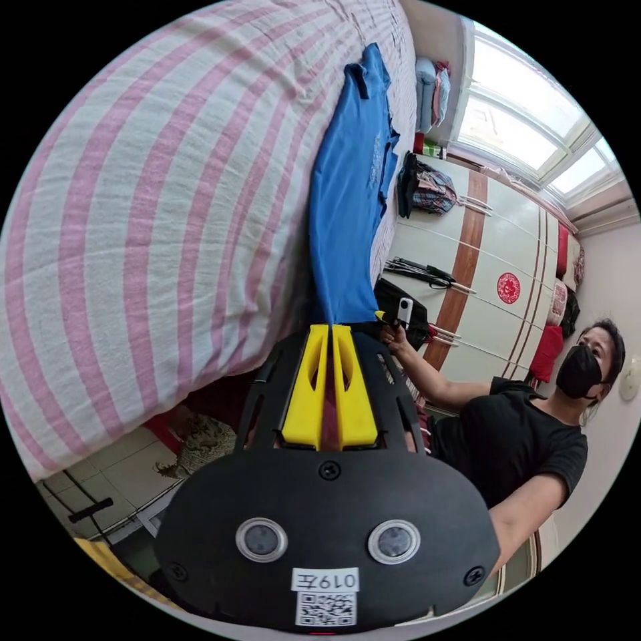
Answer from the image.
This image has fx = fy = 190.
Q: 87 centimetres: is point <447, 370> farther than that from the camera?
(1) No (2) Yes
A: 2
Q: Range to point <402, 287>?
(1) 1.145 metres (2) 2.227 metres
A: 2
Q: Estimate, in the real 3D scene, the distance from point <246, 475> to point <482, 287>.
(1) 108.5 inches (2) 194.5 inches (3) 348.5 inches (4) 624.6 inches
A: 1
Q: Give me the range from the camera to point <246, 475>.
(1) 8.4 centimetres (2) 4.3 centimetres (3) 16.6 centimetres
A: 2
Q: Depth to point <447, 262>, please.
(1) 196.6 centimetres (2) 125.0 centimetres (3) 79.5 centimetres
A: 1
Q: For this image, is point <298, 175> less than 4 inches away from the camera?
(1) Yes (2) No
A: 2
